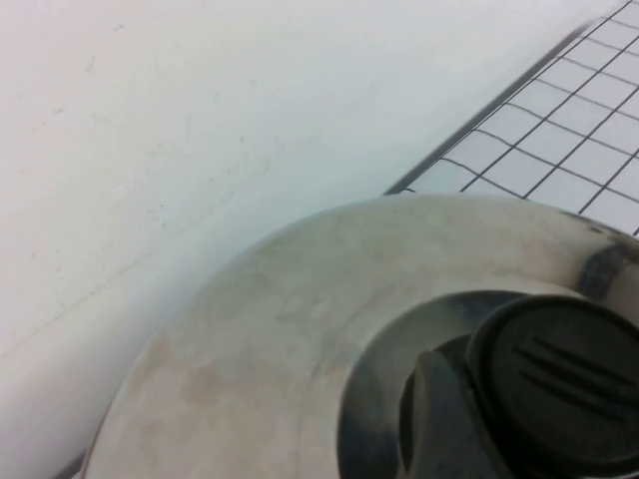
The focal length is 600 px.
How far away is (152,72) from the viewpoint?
0.959 ft

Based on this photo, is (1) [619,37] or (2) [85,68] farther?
(1) [619,37]

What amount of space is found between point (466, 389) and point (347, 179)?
381mm

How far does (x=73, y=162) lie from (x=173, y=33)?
3.05 inches

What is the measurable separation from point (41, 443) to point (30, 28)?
255mm

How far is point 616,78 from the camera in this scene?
656 millimetres

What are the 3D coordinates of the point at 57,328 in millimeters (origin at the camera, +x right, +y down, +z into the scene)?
(-141, 44, 332)

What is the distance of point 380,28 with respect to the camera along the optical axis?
0.40 metres

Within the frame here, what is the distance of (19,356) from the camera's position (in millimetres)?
325

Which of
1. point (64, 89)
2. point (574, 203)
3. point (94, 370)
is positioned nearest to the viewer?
point (64, 89)

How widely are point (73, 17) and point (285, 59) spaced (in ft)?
0.42

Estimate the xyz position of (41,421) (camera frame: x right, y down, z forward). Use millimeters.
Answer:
(-166, 105, 368)

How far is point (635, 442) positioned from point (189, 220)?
301 millimetres

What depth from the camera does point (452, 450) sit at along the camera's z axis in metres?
0.08

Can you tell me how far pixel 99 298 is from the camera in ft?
1.12

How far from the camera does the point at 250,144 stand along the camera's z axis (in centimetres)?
36.7

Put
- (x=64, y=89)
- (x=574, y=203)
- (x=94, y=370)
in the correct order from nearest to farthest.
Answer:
(x=64, y=89) → (x=94, y=370) → (x=574, y=203)

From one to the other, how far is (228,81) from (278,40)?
0.04 metres

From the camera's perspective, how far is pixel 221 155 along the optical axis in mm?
354

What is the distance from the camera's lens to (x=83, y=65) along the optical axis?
266mm

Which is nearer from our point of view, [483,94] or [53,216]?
[53,216]

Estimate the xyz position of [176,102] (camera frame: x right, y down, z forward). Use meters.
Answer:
(-0.072, -0.075, 0.311)

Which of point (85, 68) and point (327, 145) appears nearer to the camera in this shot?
point (85, 68)
